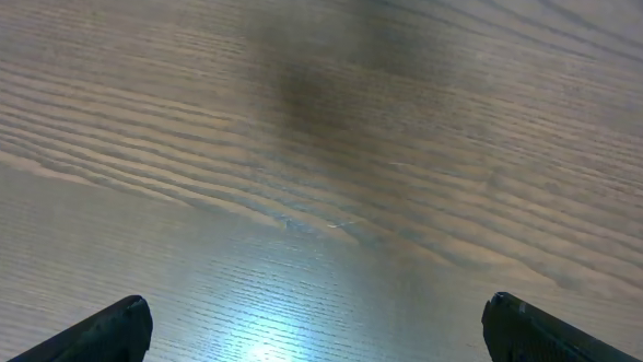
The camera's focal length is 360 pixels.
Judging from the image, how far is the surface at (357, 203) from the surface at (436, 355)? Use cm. Around 13.4 cm.
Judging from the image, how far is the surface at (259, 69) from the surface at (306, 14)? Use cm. Around 6.1 cm.
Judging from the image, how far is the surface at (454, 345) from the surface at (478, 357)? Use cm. Around 2.1 cm.
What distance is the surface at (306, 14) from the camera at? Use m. Estimated at 0.298 m.
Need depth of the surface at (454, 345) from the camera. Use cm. I'd say 27.5 cm.
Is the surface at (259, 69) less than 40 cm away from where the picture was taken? Yes.
